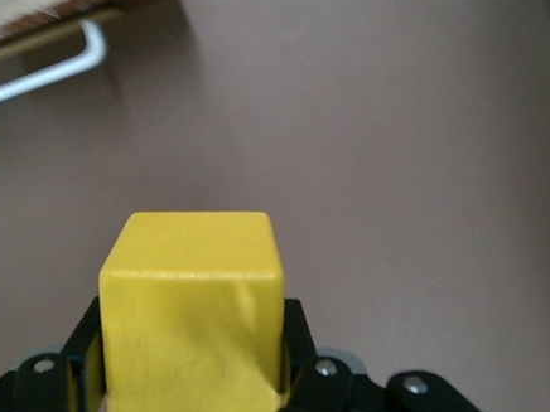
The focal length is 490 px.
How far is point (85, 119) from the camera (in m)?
0.513
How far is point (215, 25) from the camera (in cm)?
50.2
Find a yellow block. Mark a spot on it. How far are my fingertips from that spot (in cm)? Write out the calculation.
Where the fingertips would meet: pixel (200, 325), depth ≈ 16.4 cm
Yellow block: pixel (192, 281), depth ≈ 13.0 cm
Ahead = object depth - fingertip depth = 13.0 - 16.4 = -3.4 cm
Right of the fingertips ≈ 0.0 cm
Down from the fingertips ≈ -2.4 cm
Straight-line distance = √(ahead² + right² + down²) = √((-3.4)² + 0.0² + (-2.4)²) = 4.2 cm
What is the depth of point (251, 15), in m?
0.500
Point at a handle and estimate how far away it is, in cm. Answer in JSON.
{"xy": [93, 54], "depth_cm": 36.5}
